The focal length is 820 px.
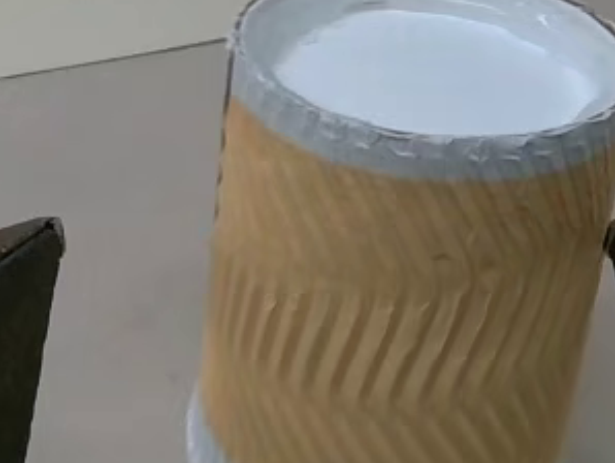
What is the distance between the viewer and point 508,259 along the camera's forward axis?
0.108 metres

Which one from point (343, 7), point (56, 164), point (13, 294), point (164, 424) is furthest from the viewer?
point (56, 164)

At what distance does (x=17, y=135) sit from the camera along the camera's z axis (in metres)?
0.241

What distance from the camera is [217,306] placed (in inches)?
5.25

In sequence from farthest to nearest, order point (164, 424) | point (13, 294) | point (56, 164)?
point (56, 164)
point (164, 424)
point (13, 294)

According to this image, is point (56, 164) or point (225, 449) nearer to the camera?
point (225, 449)

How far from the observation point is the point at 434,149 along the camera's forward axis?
9.9cm

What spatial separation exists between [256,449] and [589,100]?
0.073m

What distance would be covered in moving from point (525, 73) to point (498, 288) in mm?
32

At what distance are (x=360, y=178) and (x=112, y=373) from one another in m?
0.092

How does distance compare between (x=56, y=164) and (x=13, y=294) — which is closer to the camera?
(x=13, y=294)

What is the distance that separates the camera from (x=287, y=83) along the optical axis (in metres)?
0.112

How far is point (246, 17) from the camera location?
120 mm

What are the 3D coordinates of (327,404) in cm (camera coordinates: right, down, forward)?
(0.3, 2.5, 12.0)

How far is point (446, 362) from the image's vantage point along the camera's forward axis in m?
0.114

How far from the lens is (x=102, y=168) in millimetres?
230

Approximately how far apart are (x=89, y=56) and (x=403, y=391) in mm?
203

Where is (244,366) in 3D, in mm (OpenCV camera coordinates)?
(-10, 21, 128)

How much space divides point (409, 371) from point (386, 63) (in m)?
0.044

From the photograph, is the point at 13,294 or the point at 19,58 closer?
the point at 13,294

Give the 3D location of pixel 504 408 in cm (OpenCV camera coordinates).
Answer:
(2.8, 2.6, 12.2)

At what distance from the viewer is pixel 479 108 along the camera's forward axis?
0.110 metres
